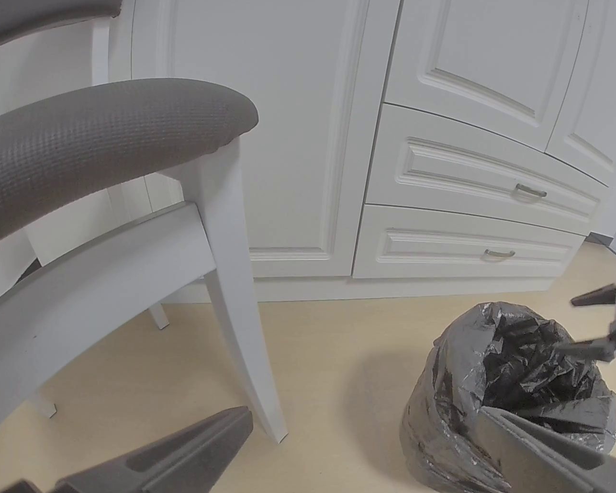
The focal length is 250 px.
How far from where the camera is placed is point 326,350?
48.1cm

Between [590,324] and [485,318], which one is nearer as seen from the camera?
[485,318]

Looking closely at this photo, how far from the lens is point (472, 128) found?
1.241ft

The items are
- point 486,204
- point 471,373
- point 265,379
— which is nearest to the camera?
point 471,373

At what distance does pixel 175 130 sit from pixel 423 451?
32.6 cm

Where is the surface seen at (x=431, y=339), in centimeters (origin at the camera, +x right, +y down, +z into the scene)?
(28.3, 21.1, 49.7)

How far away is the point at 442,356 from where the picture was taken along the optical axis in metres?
0.221

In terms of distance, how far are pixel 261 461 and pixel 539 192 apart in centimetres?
79.1

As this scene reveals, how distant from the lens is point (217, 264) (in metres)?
0.145

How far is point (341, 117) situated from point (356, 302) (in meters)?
0.418

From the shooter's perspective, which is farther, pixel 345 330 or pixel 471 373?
pixel 345 330

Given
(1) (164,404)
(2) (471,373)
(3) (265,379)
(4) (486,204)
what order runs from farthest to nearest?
(4) (486,204) → (1) (164,404) → (3) (265,379) → (2) (471,373)

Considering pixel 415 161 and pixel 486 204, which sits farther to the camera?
pixel 486 204

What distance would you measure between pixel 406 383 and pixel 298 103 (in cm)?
52.9

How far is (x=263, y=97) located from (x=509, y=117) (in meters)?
0.446

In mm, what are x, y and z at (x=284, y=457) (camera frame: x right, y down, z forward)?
(-53, 318, 303)

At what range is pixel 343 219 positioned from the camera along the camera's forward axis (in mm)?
485

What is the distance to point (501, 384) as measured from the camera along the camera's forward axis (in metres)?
0.260

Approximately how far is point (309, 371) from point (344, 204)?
1.070 feet

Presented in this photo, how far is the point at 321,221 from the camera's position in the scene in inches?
19.09

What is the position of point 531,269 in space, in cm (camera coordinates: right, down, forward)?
(68.5, 4.6, 57.2)

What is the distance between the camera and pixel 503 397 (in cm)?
25.1

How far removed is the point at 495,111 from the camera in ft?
1.174
